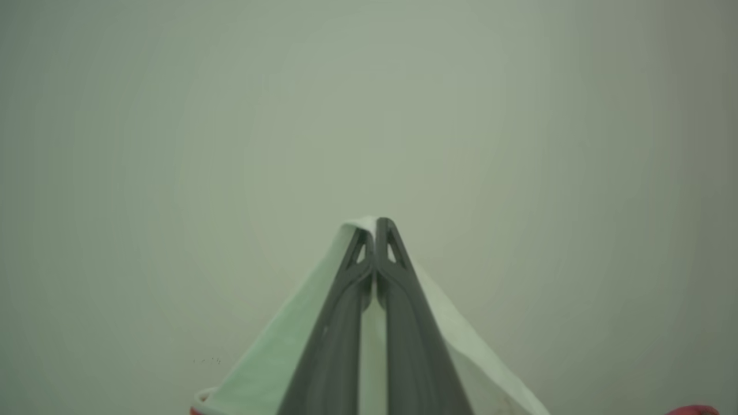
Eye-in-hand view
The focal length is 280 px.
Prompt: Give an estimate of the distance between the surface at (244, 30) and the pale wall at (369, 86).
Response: Measured in 3D, the distance from the surface at (244, 30) to the pale wall at (369, 86) is 18.4 cm.

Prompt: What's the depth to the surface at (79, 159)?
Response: The surface at (79, 159) is at a depth of 23.0 cm.

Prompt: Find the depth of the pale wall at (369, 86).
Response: Relative to the camera, the pale wall at (369, 86) sits at a depth of 42.2 cm.

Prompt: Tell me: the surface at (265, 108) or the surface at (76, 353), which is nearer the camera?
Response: Depth-wise, of the surface at (265, 108) and the surface at (76, 353), the nearer is the surface at (76, 353).

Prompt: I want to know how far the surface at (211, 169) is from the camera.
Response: The distance from the camera to the surface at (211, 169) is 27.2 cm.

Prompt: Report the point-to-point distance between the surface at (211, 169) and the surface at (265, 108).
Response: The surface at (211, 169) and the surface at (265, 108) sit about 13.2 cm from each other.

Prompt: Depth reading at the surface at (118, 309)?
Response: Along the camera's viewing axis, the surface at (118, 309) is 21.0 cm out.

